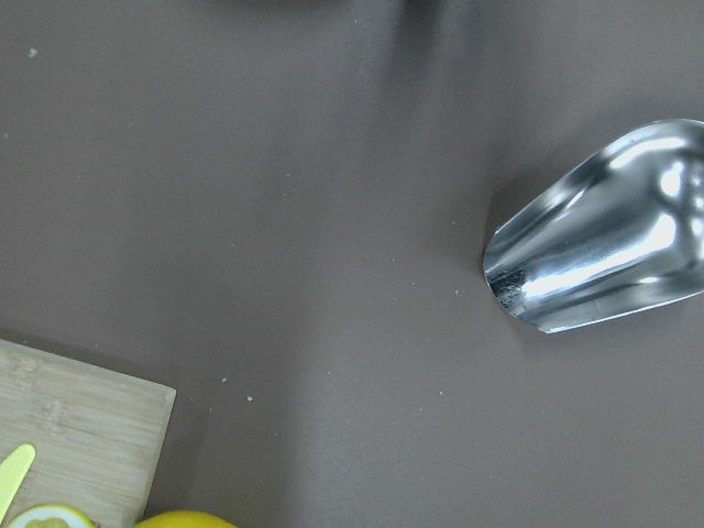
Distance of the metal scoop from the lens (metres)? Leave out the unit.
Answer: 0.292
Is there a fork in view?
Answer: No.
